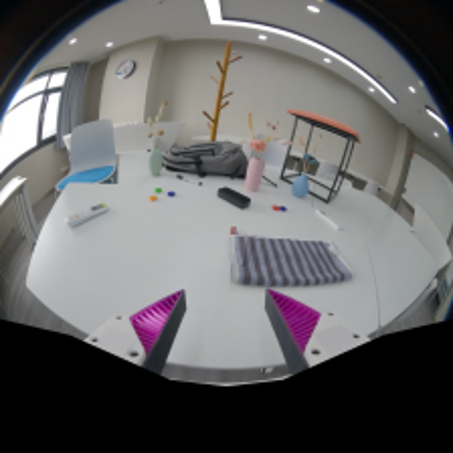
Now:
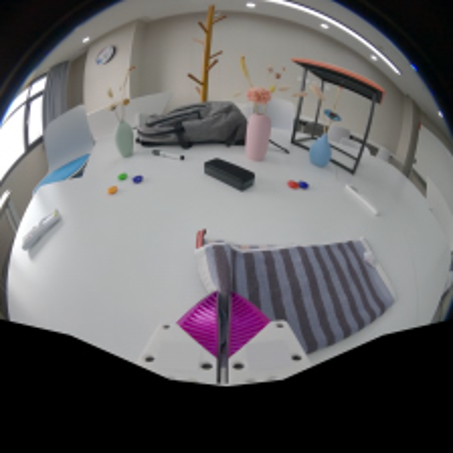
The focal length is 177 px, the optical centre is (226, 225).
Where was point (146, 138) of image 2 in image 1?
[171, 164]
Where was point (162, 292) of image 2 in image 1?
[199, 252]
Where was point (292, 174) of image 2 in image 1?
[276, 201]
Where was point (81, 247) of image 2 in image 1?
[136, 229]
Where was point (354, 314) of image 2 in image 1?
[308, 274]
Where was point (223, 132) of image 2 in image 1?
[230, 168]
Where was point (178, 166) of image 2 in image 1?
[198, 189]
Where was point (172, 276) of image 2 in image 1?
[204, 246]
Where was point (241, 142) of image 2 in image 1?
[242, 176]
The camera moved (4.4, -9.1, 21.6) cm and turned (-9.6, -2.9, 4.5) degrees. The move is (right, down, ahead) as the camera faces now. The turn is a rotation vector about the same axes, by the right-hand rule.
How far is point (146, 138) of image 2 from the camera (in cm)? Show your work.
Same point in image 1: (171, 164)
Lens distortion: too large to triangulate
Estimated depth ~ 59.3 cm
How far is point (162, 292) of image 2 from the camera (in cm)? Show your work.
Same point in image 1: (199, 252)
Lens distortion: too large to triangulate
Estimated depth ~ 21.5 cm
